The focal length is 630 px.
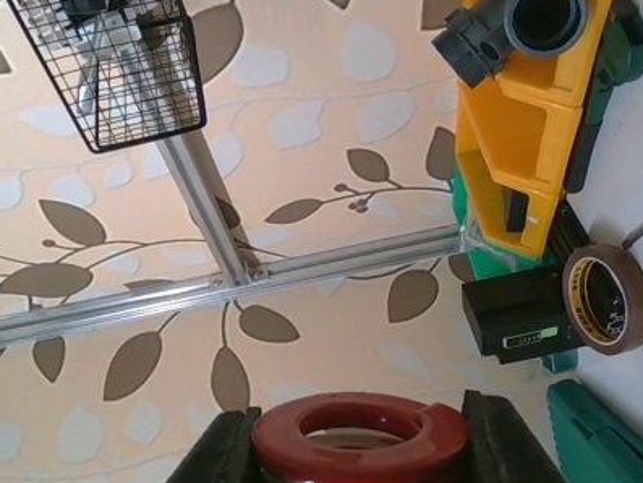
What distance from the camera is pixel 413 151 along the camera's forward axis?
79.0 cm

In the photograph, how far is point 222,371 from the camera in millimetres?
891

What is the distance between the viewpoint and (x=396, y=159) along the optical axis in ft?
2.611

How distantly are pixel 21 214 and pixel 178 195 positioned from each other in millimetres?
189

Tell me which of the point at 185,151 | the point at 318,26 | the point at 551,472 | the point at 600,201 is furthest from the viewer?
the point at 185,151

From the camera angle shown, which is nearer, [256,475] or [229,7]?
[256,475]

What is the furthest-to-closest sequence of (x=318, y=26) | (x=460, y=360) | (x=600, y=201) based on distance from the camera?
(x=460, y=360) > (x=318, y=26) > (x=600, y=201)

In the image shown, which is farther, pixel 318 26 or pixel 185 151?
pixel 185 151

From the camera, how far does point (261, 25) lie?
0.609 metres

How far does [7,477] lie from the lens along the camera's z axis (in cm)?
84.9

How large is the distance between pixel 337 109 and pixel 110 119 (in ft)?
0.918

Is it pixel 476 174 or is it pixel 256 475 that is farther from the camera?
pixel 476 174

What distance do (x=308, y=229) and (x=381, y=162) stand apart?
15.4 centimetres

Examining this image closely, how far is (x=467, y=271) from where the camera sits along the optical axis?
92.1cm

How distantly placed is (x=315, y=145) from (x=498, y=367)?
38.0 centimetres

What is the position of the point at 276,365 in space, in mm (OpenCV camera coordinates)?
(-62, 171, 885)

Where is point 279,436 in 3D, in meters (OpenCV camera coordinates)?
(-0.006, 0.026, 0.087)

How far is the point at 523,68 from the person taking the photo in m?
0.524

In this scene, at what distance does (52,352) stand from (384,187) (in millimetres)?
544

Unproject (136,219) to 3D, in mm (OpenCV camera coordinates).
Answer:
(-237, -29, 818)

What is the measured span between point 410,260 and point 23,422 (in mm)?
589

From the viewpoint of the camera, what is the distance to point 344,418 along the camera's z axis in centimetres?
10.2

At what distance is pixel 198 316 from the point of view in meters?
0.946
